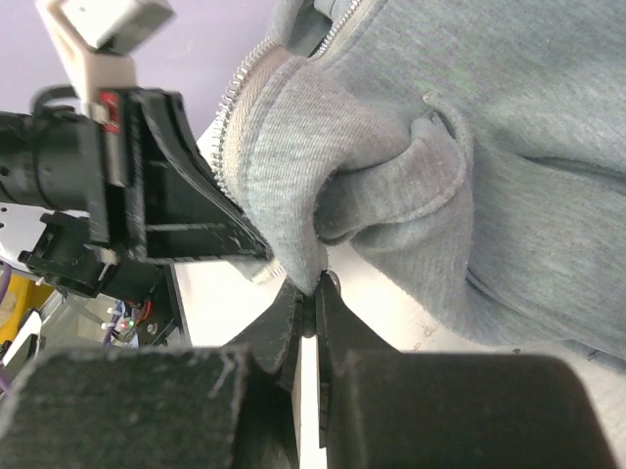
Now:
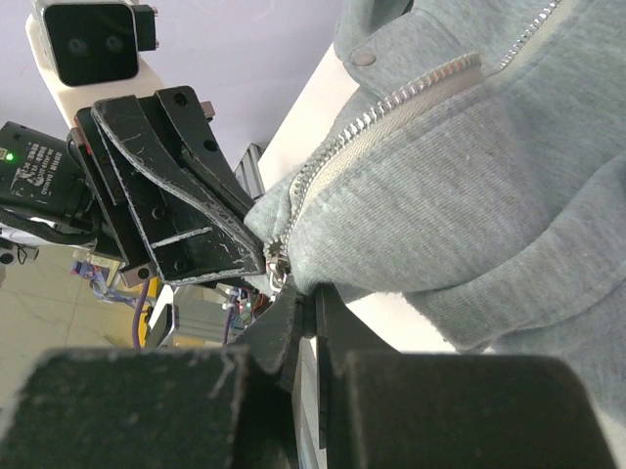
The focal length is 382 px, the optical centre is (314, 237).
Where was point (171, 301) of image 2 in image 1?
[38, 331]
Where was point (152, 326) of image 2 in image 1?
[7, 361]
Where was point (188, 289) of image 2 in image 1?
[62, 318]
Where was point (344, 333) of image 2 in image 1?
on the gripper
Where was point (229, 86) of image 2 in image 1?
hidden
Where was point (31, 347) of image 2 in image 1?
out of view
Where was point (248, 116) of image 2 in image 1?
hidden
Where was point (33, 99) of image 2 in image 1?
out of view
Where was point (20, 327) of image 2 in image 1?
out of view
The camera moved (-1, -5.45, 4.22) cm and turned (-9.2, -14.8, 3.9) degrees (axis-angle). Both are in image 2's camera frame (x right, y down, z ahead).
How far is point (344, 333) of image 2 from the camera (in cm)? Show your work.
Match in image 1: it moves with the camera, so can't triangulate
Depth ≈ 8.8 cm
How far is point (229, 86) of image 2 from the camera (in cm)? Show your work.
Match in image 1: hidden, so can't triangulate
Depth ≈ 65.1 cm
